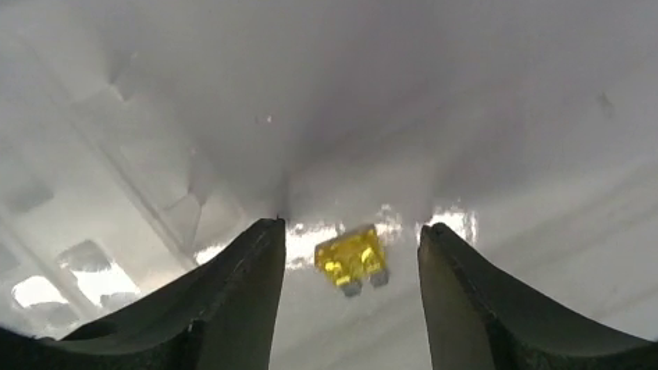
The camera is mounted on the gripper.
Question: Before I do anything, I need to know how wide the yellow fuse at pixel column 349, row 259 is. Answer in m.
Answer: 0.019m

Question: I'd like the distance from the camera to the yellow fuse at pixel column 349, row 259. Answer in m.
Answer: 0.161m

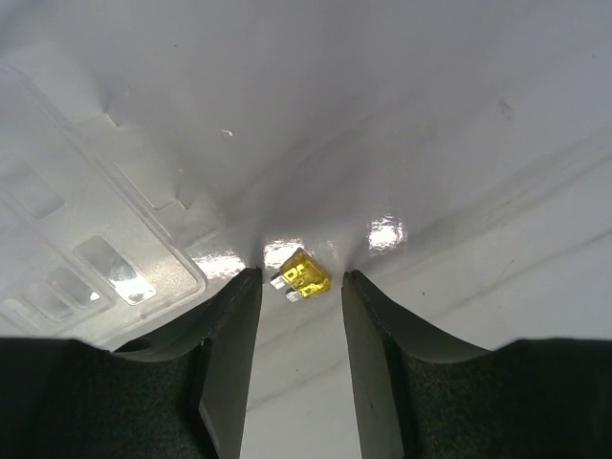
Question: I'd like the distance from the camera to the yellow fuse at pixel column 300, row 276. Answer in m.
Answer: 0.149m

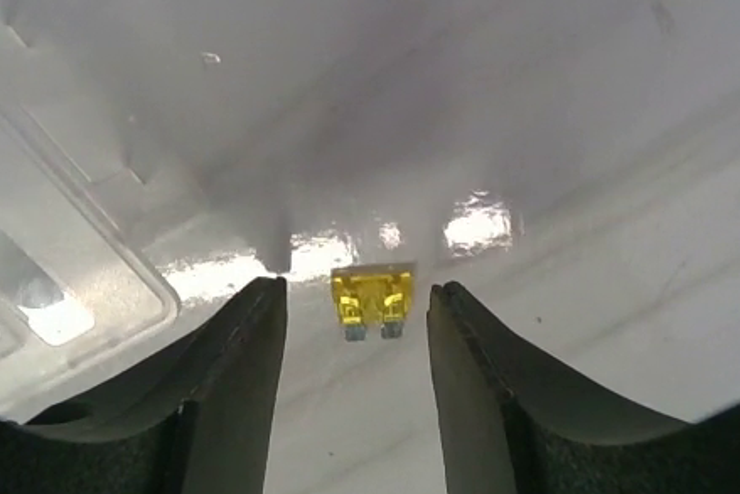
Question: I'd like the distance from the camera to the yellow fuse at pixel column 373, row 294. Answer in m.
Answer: 0.159m

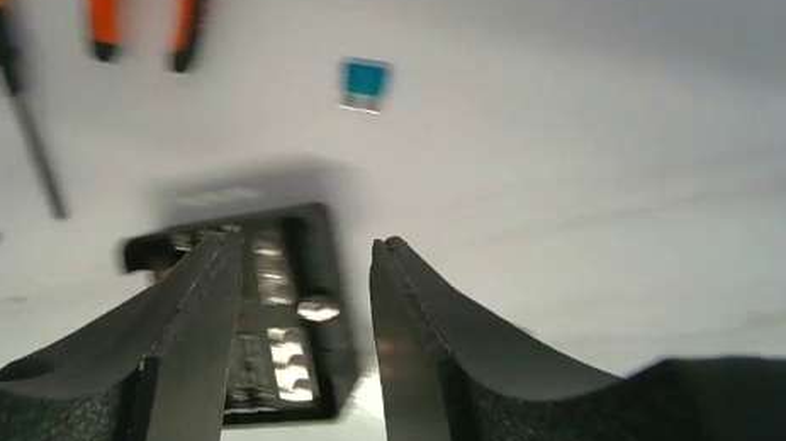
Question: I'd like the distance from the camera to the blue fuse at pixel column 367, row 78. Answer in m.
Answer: 0.273m

